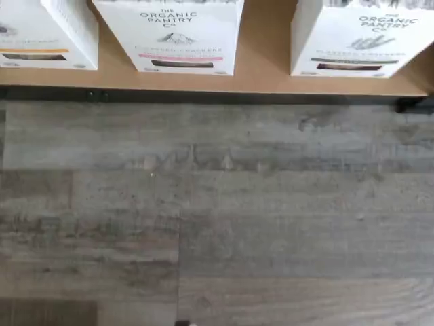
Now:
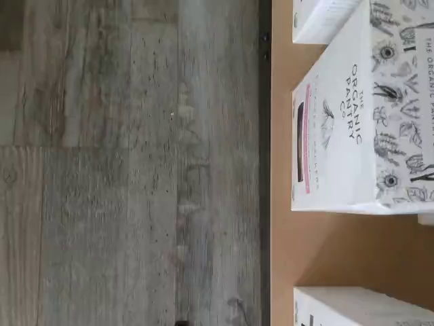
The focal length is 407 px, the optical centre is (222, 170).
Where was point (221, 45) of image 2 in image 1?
out of view
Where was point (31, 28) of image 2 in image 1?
out of view
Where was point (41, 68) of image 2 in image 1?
out of view
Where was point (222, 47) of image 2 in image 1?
out of view
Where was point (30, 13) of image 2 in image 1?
out of view
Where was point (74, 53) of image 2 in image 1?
out of view
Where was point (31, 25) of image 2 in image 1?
out of view
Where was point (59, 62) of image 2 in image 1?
out of view
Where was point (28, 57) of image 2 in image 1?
out of view
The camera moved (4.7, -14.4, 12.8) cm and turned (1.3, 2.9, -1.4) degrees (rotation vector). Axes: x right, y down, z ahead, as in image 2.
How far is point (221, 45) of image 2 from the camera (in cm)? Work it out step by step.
Same point in image 1: out of view, so can't triangulate
Depth ~ 44.2 cm
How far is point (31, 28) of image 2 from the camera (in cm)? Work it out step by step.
Same point in image 1: out of view, so can't triangulate
Depth ~ 43.8 cm
